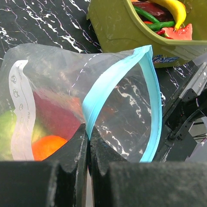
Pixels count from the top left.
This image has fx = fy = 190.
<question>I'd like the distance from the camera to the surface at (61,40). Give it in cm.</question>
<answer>Close to 46.9cm.</answer>
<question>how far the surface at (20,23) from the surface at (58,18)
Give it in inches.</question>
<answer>approx 4.2in</answer>
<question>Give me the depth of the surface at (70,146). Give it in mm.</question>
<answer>95mm from the camera.</answer>
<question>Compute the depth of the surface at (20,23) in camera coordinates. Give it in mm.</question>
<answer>Around 429mm.</answer>
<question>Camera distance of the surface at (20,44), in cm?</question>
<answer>It's about 40.3cm away.</answer>
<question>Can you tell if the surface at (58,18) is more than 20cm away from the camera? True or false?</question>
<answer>True.</answer>
